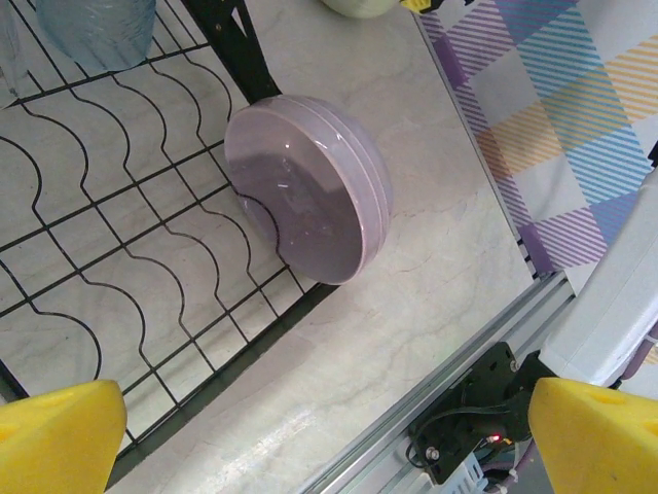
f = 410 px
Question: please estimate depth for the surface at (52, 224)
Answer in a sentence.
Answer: In camera coordinates, the surface at (52, 224) has a depth of 30.3 cm.

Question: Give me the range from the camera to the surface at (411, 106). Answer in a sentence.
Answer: The distance between the lens and the surface at (411, 106) is 55.7 cm.

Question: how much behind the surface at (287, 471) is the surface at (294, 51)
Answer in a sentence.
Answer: Depth-wise, the surface at (294, 51) exceeds the surface at (287, 471) by 11.7 cm.

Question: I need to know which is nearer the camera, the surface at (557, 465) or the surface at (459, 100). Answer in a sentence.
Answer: Depth-wise, of the surface at (557, 465) and the surface at (459, 100), the nearer is the surface at (557, 465).

